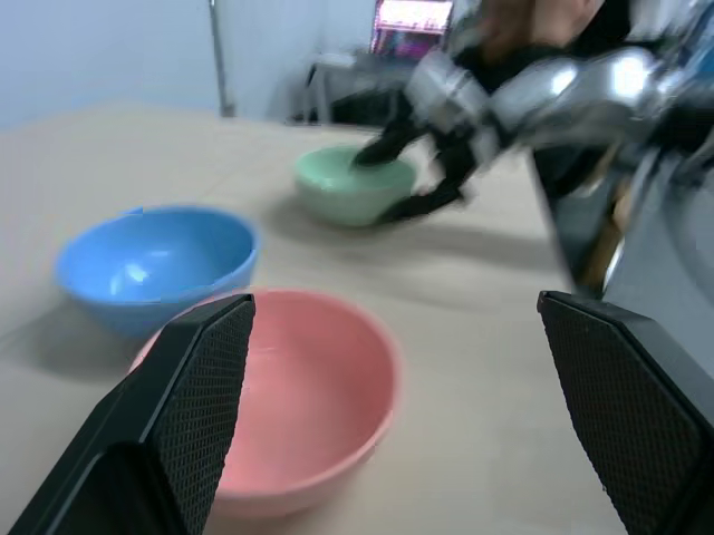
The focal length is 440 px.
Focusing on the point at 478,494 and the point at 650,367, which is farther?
the point at 478,494

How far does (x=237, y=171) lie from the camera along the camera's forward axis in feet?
1.927

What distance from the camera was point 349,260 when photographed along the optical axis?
408mm

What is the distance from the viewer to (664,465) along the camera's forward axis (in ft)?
0.203

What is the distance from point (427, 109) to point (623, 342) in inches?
13.35

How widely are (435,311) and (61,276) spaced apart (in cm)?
26.6

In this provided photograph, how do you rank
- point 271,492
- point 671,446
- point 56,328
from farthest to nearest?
point 56,328 > point 271,492 > point 671,446

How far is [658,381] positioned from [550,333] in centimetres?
3.5

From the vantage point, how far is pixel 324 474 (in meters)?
0.181

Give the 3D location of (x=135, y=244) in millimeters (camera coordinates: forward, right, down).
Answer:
(357, -181, -20)

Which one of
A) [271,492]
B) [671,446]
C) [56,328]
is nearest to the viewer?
[671,446]

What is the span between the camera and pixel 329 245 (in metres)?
0.429

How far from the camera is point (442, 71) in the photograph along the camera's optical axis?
37.8 cm

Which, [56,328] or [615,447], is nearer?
[615,447]

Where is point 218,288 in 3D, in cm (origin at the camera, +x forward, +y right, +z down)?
(28.0, -8.8, 1.2)

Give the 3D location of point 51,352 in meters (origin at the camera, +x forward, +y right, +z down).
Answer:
(0.299, -0.210, 0.058)

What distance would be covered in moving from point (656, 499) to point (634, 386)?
0.053 feet

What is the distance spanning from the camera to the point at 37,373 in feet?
0.931

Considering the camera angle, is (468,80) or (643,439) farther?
(468,80)

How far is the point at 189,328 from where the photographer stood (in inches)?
2.97

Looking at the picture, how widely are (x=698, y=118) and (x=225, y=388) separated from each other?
43.9 centimetres

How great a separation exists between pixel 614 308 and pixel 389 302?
279 mm

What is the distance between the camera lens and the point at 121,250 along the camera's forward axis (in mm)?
349
